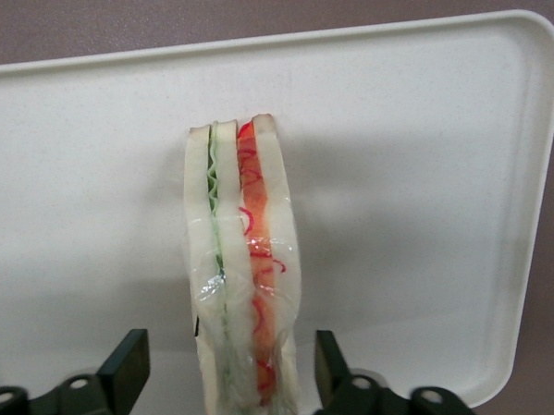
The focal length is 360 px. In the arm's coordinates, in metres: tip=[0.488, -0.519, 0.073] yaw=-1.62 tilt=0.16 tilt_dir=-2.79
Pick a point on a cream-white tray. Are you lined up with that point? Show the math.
Cream-white tray: pixel (407, 166)
Spot straight below the gripper: (233, 341)
Offset right in the picture ≈ 0.106 m
Offset up in the picture ≈ 0.067 m
Picture right, in the arm's axes = (cos(yaw), sin(yaw)) = (cos(-1.62), sin(-1.62)) = (-0.049, -0.999)
Picture up, in the arm's axes = (-sin(yaw), cos(yaw)) = (0.999, -0.049)
Move = offset right × picture right + offset up × picture up = 0.106 × (-0.049, -0.999) + 0.067 × (0.999, -0.049) = (0.062, -0.109) m
New position = tip + move = (0.488, -0.519) + (0.062, -0.109) = (0.550, -0.628) m
Distance to move = √(0.062² + (-0.109)²) = 0.125 m
Lined up (within 0.02 m)? 0.125 ≥ 0.02, so no
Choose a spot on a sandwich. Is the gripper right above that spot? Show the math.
Sandwich: pixel (240, 277)
Spot straight below the gripper: (233, 341)
Offset right in the picture ≈ 0.004 m
Offset up in the picture ≈ 0.039 m
Picture right, in the arm's axes = (cos(yaw), sin(yaw)) = (cos(-1.62), sin(-1.62)) = (-0.049, -0.999)
Picture up, in the arm's axes = (-sin(yaw), cos(yaw)) = (0.999, -0.049)
Move = offset right × picture right + offset up × picture up = 0.004 × (-0.049, -0.999) + 0.039 × (0.999, -0.049) = (0.039, -0.006) m
New position = tip + move = (0.488, -0.519) + (0.039, -0.006) = (0.527, -0.525) m
Distance to move = √(0.039² + (-0.006)²) = 0.039 m
Lined up (within 0.02 m)? 0.039 ≥ 0.02, so no
